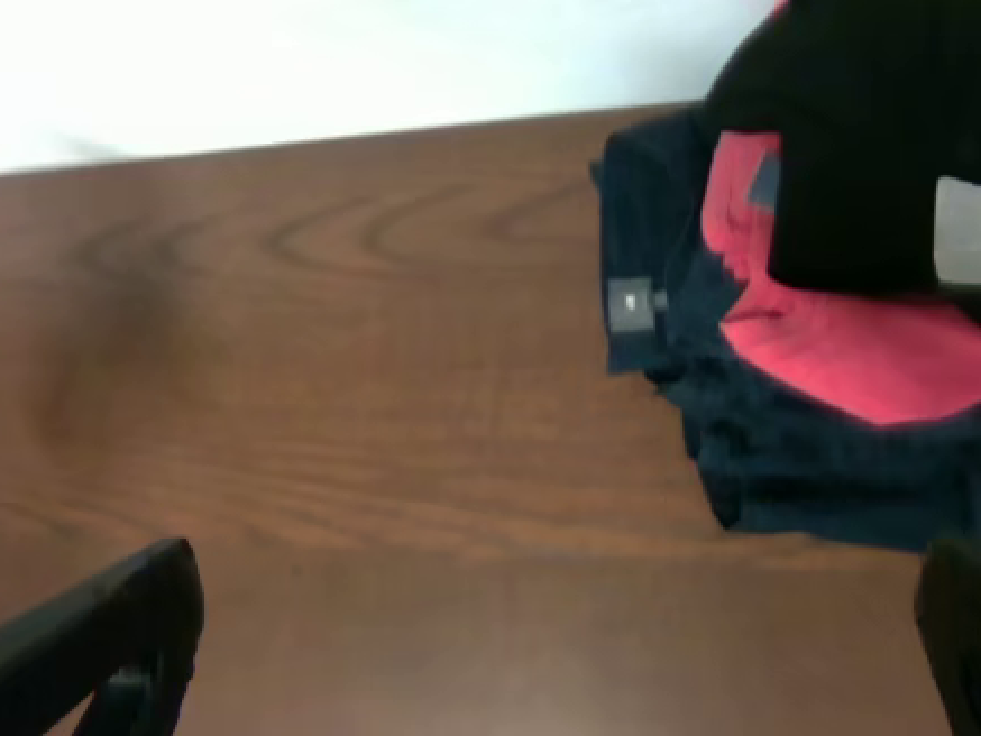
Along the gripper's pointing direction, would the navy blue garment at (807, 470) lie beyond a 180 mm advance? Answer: yes
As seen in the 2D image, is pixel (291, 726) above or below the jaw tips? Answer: below
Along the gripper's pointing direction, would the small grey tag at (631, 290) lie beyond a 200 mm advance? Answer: yes
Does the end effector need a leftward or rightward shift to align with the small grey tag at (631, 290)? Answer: right
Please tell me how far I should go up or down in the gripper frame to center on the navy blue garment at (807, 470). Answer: down 176 mm
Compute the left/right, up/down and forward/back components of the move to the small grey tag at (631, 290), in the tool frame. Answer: right 49 mm, down 104 mm, forward 372 mm
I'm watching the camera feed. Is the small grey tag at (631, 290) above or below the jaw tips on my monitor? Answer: above
